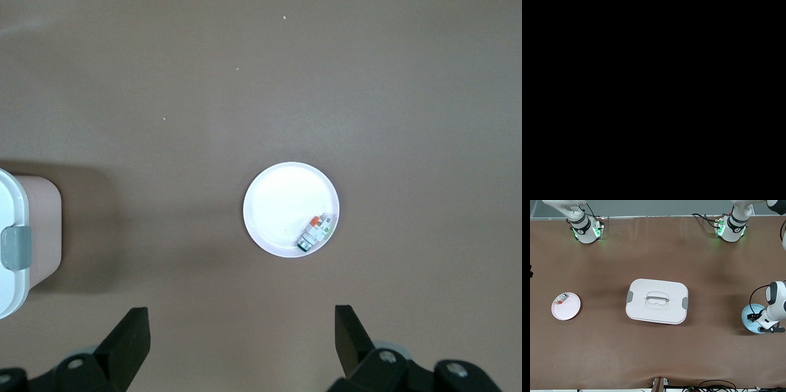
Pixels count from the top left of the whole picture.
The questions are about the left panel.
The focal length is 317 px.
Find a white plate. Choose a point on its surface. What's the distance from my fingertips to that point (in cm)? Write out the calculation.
Where the fingertips would meet: pixel (241, 312), depth: about 16.4 cm
White plate: pixel (281, 200), depth: about 61.6 cm
Ahead = object depth - fingertip depth = 61.6 - 16.4 = 45.2 cm
Right of the fingertips: about 4.8 cm
Down from the fingertips: about -5.4 cm
Straight-line distance = sqrt(ahead^2 + right^2 + down^2) = sqrt(45.2^2 + 4.8^2 + (-5.4)^2) = 45.8 cm
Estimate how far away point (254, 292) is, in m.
0.636
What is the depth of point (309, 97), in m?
0.601
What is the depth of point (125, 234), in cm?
62.0
